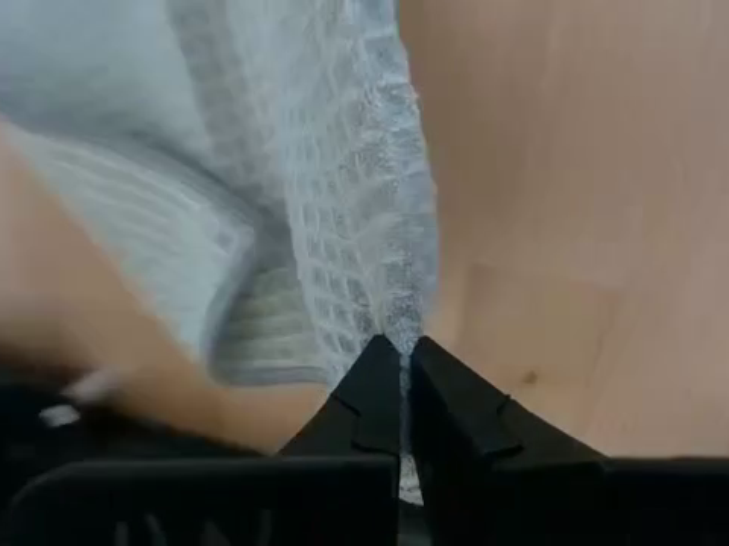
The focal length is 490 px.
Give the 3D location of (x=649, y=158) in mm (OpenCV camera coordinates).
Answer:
(79, -32, 137)

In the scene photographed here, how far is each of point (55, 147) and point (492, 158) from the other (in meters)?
0.153

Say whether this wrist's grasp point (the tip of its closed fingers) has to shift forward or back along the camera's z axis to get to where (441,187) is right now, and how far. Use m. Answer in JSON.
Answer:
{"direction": "forward", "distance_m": 0.045}

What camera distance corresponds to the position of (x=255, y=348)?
0.193 meters

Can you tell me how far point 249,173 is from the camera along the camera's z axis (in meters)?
0.167

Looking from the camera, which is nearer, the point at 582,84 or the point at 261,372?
the point at 582,84

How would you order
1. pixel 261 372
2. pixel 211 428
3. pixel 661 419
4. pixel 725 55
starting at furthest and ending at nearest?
1. pixel 211 428
2. pixel 261 372
3. pixel 661 419
4. pixel 725 55

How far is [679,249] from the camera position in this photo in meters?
0.144

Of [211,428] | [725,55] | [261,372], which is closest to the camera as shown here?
[725,55]

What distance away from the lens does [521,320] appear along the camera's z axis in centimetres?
16.5

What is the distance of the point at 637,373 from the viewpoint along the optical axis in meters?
0.162

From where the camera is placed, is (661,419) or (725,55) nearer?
(725,55)

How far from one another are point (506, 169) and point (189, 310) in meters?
0.128

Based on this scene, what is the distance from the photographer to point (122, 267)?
19.9 cm

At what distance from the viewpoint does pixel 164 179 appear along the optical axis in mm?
169

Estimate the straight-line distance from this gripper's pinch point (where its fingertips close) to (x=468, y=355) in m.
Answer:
0.072

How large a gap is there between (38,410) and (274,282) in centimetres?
13.8

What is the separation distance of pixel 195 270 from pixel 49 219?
74 millimetres

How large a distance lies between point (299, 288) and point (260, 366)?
42 mm

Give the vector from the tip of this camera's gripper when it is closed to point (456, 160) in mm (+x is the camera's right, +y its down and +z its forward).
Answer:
(20, -55, 41)

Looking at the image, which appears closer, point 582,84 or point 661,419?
point 582,84

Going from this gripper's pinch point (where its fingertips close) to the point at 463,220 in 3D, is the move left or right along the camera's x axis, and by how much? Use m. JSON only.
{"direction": "right", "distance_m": 0.023}

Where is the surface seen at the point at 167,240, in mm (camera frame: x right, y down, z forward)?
(-73, -12, 180)

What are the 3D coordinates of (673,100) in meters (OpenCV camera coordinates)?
(0.081, -0.045, 0.130)

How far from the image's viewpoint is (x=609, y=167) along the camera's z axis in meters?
0.140

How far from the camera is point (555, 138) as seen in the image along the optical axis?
0.141 m
